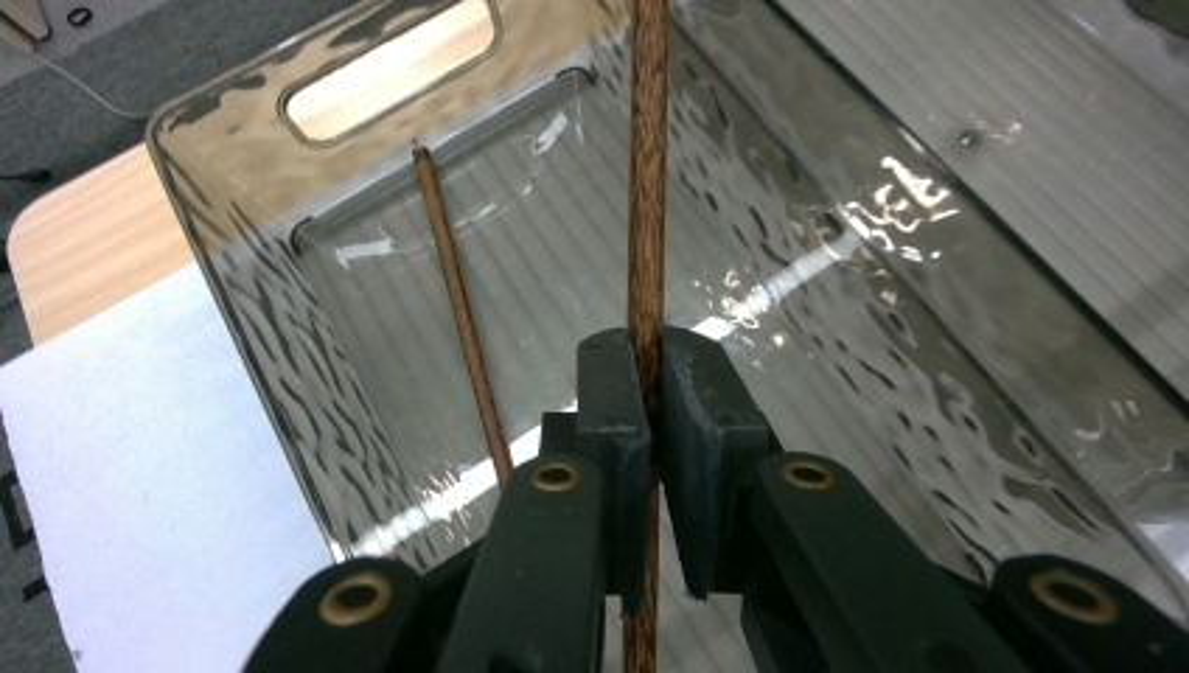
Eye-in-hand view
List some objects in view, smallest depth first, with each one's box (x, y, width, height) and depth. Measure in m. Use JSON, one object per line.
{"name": "clear plastic tray", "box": [149, 0, 1040, 617], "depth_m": 0.170}
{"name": "white paper sheet", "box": [0, 266, 331, 407], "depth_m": 0.227}

